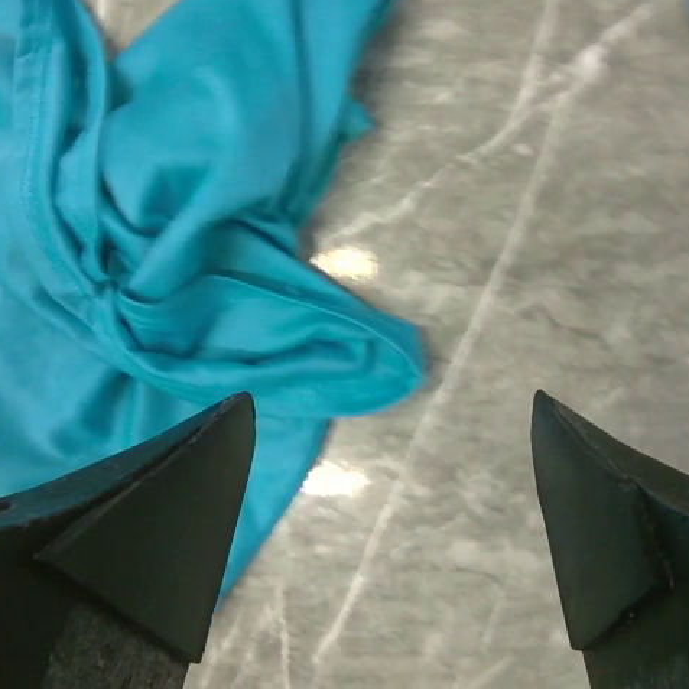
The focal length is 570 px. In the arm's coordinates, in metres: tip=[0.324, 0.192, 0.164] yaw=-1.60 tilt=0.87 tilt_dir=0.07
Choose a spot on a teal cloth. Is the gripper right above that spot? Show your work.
Teal cloth: at (127, 198)
Where the gripper would land: (437, 371)
Gap right in the picture ~ -0.134 m
Gap up in the picture ~ 0.080 m
Picture right, in the arm's axes = (cos(yaw), sin(yaw)) = (cos(-1.60), sin(-1.60)) = (-0.029, -1.000)
Picture up, in the arm's axes = (-sin(yaw), cos(yaw)) = (1.000, -0.029)
Move = gap right * picture right + gap up * picture up = -0.134 * (-0.029, -1.000) + 0.080 * (1.000, -0.029) = (0.084, 0.132) m
Target = tip + move = (0.324, 0.192) + (0.084, 0.132) = (0.408, 0.324) m
Distance to move = sqrt(0.084**2 + 0.132**2) = 0.156 m
Lined up (within 0.02 m)? 0.156 >= 0.02, so no
